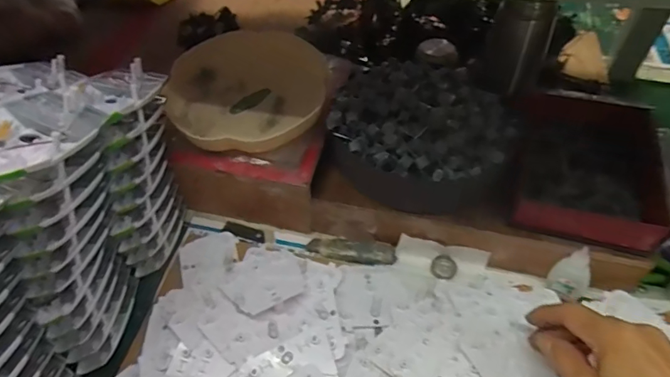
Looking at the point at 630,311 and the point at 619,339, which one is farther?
the point at 630,311

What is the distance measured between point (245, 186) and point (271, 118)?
0.091 m

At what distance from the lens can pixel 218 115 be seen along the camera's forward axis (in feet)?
1.793

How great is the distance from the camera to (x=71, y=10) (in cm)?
69.7

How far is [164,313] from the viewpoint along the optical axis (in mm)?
461

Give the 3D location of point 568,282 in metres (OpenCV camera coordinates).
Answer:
(0.240, 0.097, 0.496)

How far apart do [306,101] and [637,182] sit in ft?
1.196

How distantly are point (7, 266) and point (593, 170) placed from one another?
21.70 inches

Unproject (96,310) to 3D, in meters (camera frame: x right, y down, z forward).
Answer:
(-0.226, 0.115, 0.420)

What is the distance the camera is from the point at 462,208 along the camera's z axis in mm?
505

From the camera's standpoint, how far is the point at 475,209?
0.503 m

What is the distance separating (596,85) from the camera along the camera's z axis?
2.067 ft

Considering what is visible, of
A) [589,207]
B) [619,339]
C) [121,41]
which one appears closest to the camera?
[619,339]

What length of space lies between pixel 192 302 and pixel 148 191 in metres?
0.122

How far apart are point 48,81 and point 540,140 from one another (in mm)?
527

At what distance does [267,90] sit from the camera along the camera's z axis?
1.896 ft

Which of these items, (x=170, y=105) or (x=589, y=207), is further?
(x=170, y=105)

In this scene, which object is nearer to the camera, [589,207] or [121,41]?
[589,207]

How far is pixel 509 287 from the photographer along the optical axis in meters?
0.508

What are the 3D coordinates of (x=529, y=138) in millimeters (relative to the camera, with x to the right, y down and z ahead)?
(210, -55, 515)

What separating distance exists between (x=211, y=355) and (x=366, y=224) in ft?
0.726

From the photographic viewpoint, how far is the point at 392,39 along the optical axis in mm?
723

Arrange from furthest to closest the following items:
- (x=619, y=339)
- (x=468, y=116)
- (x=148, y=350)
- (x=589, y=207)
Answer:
(x=468, y=116) → (x=589, y=207) → (x=148, y=350) → (x=619, y=339)
